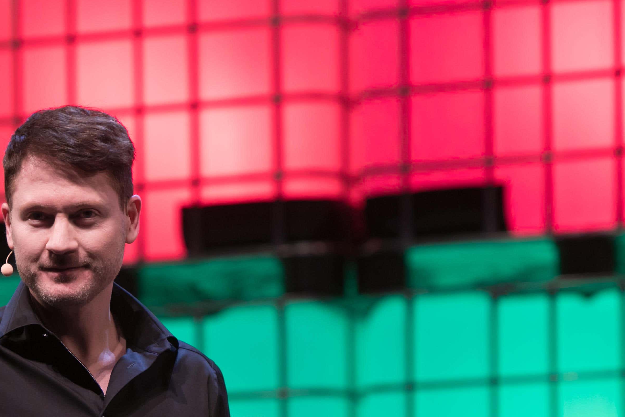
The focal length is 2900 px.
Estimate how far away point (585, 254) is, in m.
14.664
